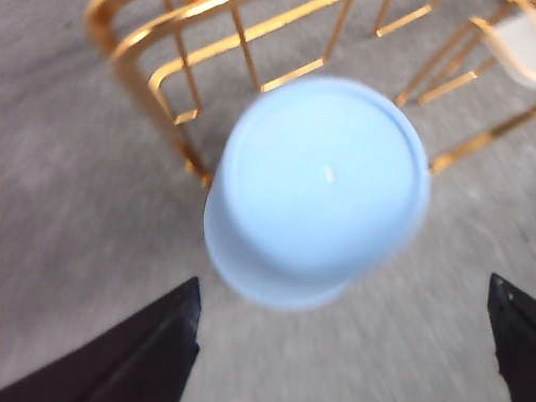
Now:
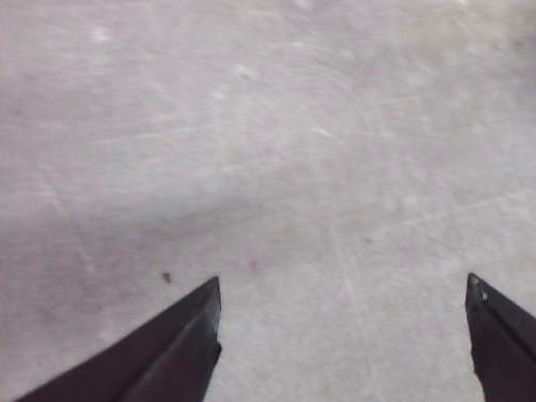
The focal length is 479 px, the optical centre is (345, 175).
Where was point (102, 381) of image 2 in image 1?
on the gripper
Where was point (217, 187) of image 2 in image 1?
out of view
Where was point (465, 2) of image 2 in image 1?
[478, 195]
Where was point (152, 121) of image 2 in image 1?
out of view
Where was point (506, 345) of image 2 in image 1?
on the gripper
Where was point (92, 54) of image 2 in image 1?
out of view
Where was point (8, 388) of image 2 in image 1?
out of view
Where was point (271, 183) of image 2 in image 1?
out of view
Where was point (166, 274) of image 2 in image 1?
out of view
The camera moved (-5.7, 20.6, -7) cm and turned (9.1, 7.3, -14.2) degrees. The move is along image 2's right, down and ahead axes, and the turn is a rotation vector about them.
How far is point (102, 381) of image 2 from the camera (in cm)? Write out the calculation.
Match in image 1: it moves with the camera, so can't triangulate
Estimated depth ≈ 7.9 cm
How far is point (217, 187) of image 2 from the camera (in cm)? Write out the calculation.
Match in image 1: out of view, so can't triangulate
Estimated depth ≈ 26.9 cm
